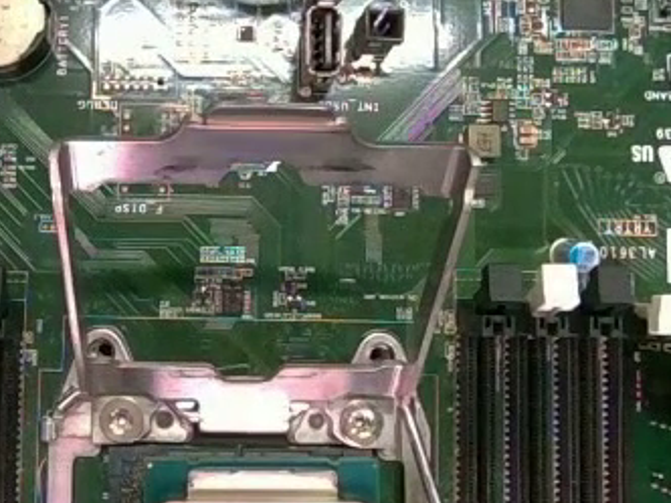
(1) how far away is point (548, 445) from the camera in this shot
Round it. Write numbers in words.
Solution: seven inches
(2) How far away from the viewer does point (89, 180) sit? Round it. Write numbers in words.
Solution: six inches
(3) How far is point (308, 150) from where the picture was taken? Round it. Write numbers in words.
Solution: six inches
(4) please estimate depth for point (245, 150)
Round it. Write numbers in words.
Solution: six inches
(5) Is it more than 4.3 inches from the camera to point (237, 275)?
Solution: yes
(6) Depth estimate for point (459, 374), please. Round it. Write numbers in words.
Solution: seven inches
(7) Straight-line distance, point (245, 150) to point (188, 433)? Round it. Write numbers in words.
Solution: two inches
